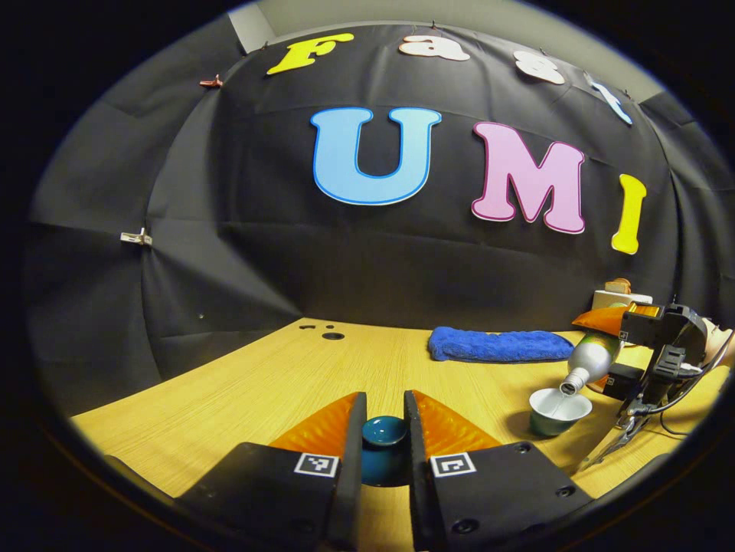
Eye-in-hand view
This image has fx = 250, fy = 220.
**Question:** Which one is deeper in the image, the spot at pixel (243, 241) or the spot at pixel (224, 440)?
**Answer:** The spot at pixel (243, 241)

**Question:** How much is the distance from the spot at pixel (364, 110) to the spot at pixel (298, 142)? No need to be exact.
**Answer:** 20 cm

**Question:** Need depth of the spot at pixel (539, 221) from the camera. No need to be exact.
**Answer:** 52 cm

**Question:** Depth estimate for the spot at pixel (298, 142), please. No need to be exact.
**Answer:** 55 cm

